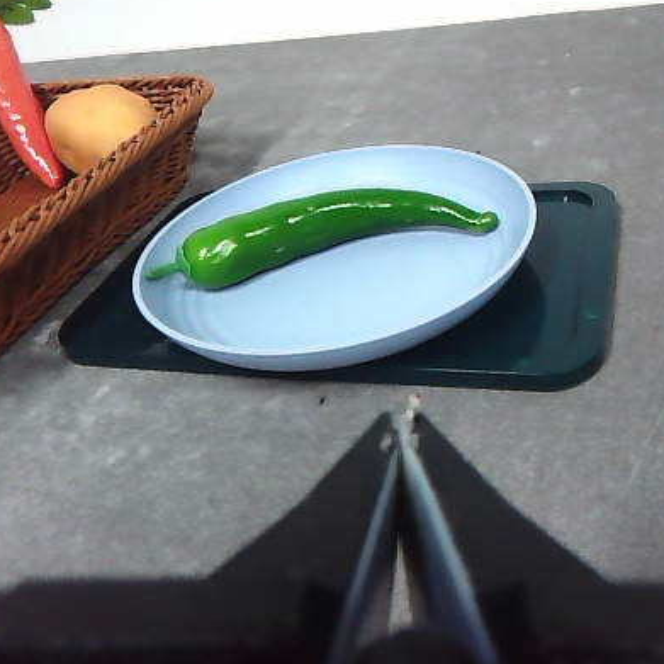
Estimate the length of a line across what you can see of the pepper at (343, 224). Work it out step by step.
Actual span ≈ 14.5 cm
Edges: (175, 260), (454, 202)
Apparent span = √((454 − 175)² + (260 − 202)²) = 285 px
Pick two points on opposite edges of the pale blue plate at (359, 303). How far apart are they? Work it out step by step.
Actual span ≈ 19.1 cm
Edges: (138, 308), (535, 209)
Apparent span = √((535 − 138)² + (308 − 209)²) = 409 px
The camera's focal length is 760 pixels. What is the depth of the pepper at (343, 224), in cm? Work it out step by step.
Distance = focal length × actual span / apparent span = 760 × 14.5 / 285 = 38.7 cm
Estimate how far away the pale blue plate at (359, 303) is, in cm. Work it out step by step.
Distance = focal length × actual span / apparent span = 760 × 19.1 / 409 = 35.5 cm
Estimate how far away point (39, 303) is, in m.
0.402
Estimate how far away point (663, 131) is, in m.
0.478
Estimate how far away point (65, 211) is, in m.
0.383
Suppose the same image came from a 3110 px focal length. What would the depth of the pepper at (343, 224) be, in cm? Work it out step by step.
Distance = focal length × actual span / apparent span = 3110 × 14.5 / 285 = 158.2 cm
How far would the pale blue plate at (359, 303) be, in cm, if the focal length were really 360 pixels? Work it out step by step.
Distance = focal length × actual span / apparent span = 360 × 19.1 / 409 = 16.8 cm
